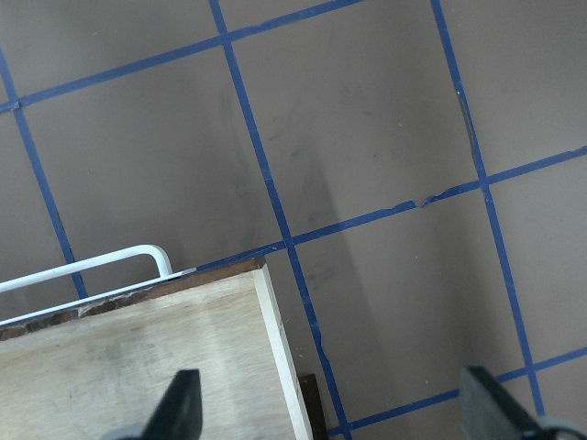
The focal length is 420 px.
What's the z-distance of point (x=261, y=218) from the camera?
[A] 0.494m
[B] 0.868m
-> [A]
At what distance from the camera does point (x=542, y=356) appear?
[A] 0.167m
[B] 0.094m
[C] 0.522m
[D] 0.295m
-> [C]
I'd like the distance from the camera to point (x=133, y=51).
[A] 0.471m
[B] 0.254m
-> [A]
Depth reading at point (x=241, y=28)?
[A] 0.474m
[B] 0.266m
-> [A]
